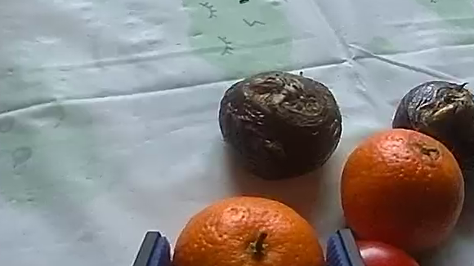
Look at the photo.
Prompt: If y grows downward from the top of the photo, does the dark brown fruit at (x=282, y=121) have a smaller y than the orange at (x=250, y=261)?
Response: yes

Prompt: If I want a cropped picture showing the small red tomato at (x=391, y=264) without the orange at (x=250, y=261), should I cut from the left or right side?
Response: left

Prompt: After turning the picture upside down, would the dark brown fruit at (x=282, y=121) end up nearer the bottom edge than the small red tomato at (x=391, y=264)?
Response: yes

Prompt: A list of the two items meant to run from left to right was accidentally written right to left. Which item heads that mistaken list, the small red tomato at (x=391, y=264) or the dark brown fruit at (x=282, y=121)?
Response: the small red tomato

